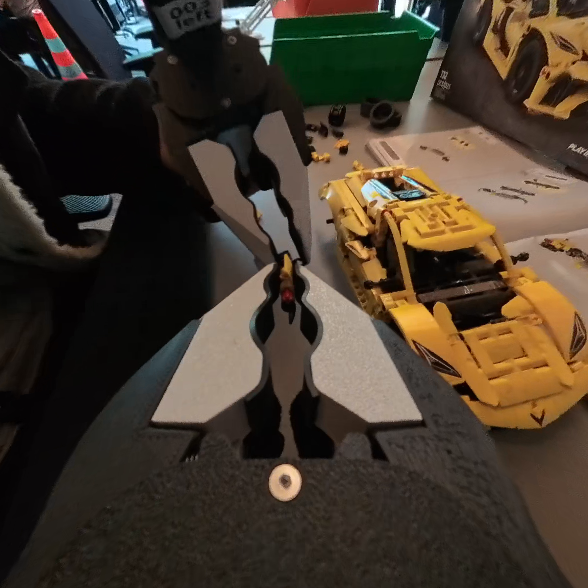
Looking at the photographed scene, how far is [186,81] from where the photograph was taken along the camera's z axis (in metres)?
0.172

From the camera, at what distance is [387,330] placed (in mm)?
91

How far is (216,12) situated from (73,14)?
1.105 meters

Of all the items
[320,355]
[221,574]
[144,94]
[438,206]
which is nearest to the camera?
[221,574]

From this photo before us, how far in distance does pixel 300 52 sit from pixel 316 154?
0.217m

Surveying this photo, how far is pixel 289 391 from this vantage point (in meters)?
0.199

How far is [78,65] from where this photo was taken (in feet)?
5.369

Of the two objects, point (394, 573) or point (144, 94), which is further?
point (144, 94)

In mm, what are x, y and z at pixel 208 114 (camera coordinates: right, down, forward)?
(-54, -115, 173)

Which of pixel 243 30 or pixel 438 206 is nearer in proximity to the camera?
pixel 438 206

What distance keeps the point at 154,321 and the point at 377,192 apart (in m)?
0.221

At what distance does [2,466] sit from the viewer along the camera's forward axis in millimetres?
201

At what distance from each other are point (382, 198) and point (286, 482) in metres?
0.234

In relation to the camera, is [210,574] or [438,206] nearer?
[210,574]

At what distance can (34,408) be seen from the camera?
0.217m

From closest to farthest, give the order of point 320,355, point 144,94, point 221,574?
point 221,574
point 320,355
point 144,94

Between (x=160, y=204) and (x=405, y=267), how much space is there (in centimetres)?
27.3

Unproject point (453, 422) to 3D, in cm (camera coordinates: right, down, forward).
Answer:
(3.8, 3.0, 6.4)

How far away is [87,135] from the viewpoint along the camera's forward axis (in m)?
0.265

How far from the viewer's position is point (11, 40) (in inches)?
83.47

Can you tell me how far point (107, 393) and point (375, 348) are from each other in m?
0.182

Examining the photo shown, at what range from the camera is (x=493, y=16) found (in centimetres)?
40.8

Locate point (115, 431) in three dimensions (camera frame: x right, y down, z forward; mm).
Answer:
(-41, 32, 61)
